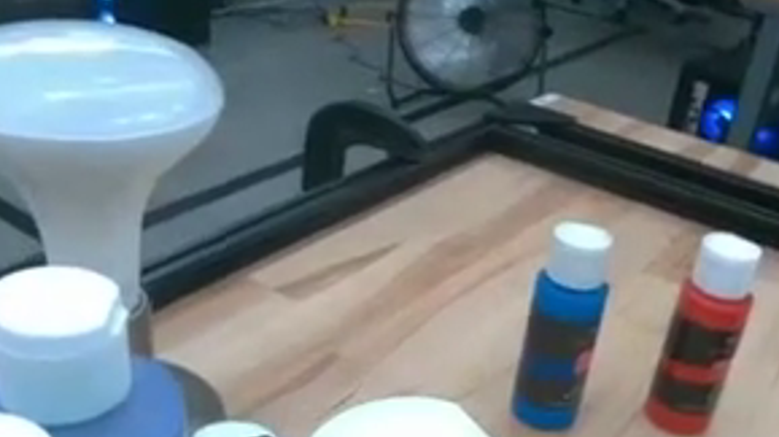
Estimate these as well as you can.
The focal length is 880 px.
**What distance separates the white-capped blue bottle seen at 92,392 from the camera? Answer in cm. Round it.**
Roughly 18 cm.

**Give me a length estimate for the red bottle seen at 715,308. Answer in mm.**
Roughly 102 mm.

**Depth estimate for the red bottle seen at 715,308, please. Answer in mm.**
Roughly 399 mm.

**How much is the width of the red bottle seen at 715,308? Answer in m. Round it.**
Roughly 0.03 m.

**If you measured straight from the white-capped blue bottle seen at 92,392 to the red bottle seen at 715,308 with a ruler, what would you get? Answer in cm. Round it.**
Roughly 29 cm.

